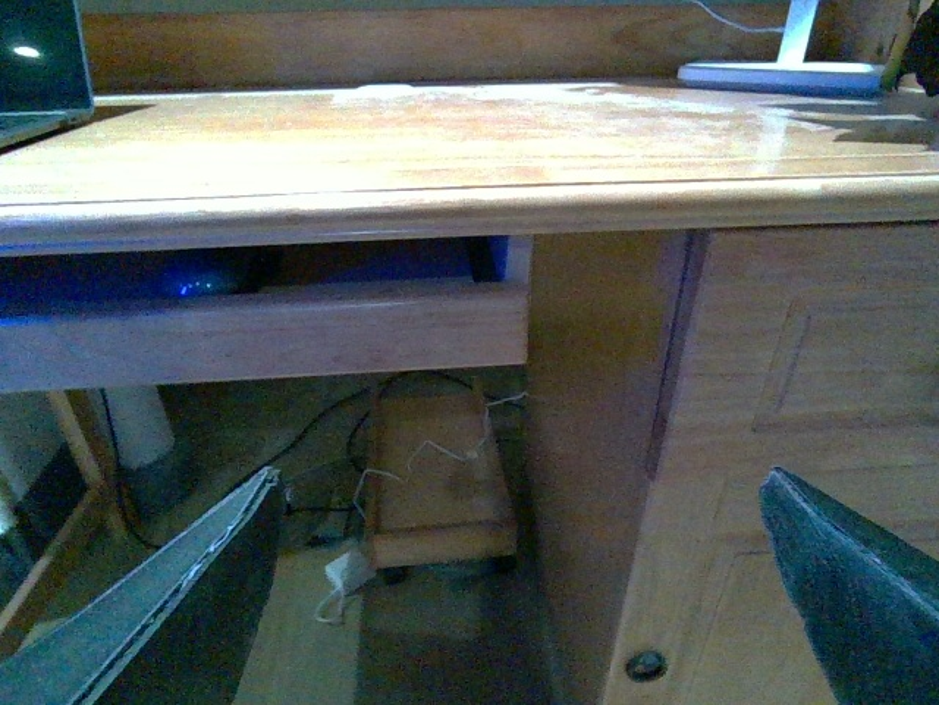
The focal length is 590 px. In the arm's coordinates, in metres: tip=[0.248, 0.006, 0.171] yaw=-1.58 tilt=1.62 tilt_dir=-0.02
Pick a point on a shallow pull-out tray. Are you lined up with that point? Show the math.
Shallow pull-out tray: at (266, 335)
Going straight down, the gripper lands at: (515, 546)
Gap right in the image ≈ -0.122 m
Gap up in the image ≈ 0.215 m
Image right, in the arm's axes = (cos(yaw), sin(yaw)) = (cos(-1.58), sin(-1.58)) = (-0.009, -1.000)
Image up, in the arm's axes = (-sin(yaw), cos(yaw)) = (1.000, -0.009)
Move = gap right × image right + gap up × image up = -0.122 × (-0.009, -1.000) + 0.215 × (1.000, -0.009) = (0.216, 0.120) m
New position = tip + move = (0.248, 0.006) + (0.216, 0.120) = (0.464, 0.126) m
Distance to move = √(0.216² + 0.120²) = 0.247 m
Lined up (within 0.02 m)? 0.247 ≥ 0.02, so no
